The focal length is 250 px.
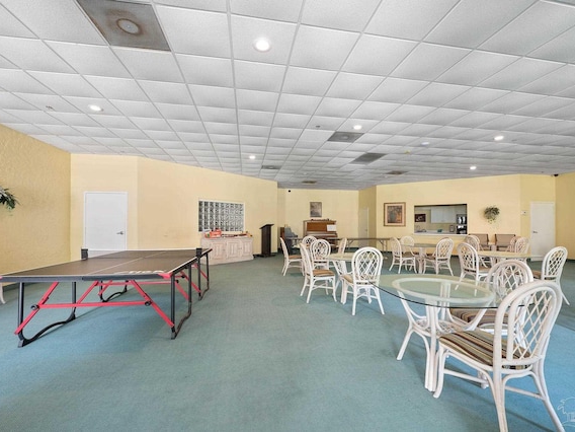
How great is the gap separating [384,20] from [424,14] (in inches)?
12.7

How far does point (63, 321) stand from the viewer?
3.12 metres

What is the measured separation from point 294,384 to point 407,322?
1854 mm

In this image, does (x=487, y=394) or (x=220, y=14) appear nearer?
(x=487, y=394)

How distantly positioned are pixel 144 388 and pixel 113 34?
3.13 m

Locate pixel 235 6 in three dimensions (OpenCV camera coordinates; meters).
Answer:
(-0.43, -1.71, 2.03)

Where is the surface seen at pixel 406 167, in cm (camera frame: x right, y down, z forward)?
(372, -151, 767)

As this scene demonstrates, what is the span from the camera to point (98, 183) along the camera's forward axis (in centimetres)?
632

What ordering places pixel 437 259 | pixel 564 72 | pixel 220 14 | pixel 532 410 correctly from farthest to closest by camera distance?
1. pixel 437 259
2. pixel 564 72
3. pixel 220 14
4. pixel 532 410

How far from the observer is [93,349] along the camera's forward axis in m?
2.51

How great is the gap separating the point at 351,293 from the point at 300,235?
308 inches

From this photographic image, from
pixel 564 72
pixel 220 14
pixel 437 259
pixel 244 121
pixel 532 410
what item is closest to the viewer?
pixel 532 410

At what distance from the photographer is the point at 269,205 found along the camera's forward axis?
9.88 meters

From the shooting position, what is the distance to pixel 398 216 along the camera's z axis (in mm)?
10386

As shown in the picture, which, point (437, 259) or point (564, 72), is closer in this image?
point (564, 72)

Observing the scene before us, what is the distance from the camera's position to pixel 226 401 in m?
1.76

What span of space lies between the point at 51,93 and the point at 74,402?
153 inches

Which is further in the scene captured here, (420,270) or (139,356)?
(420,270)

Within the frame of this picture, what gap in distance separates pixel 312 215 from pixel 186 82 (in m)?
9.60

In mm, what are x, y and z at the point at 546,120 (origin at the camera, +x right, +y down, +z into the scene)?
(4377, -1619, 4120)

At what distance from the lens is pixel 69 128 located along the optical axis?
4685 mm

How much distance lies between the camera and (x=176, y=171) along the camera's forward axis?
7.23 m

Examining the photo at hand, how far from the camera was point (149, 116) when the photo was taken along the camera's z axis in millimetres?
4135
